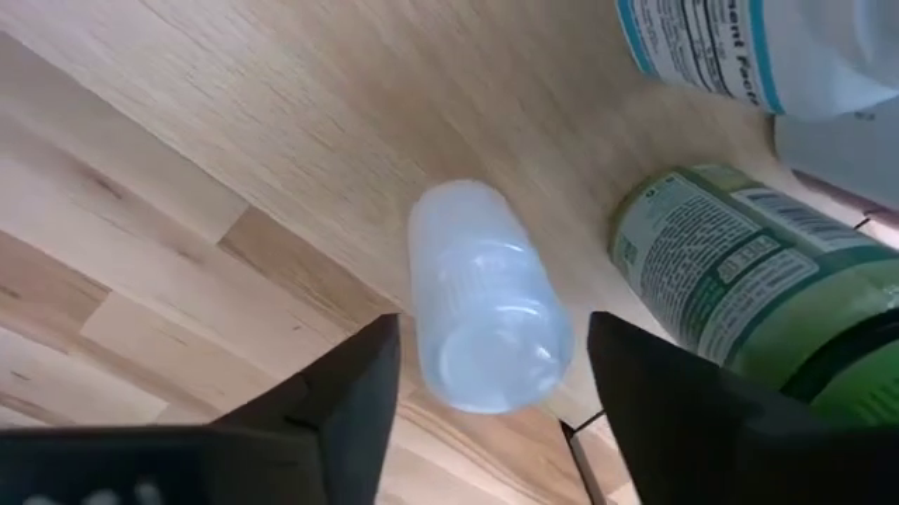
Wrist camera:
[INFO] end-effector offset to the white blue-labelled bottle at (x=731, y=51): right 3.8 cm, then up 6.1 cm, then back 0.7 cm
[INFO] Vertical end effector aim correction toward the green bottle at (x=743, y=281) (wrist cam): up
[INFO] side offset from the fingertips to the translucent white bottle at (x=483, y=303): left 0.6 cm
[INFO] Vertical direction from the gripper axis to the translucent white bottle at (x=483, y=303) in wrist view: up
